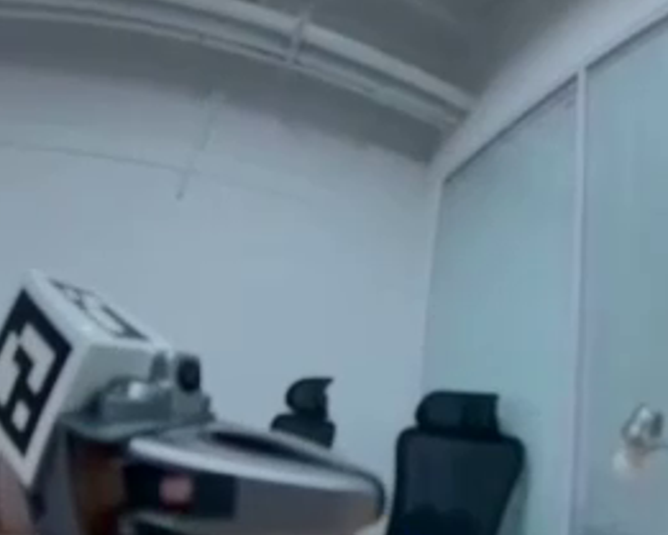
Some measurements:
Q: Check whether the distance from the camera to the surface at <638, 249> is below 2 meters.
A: yes
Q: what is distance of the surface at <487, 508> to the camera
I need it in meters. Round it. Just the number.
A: 0.98
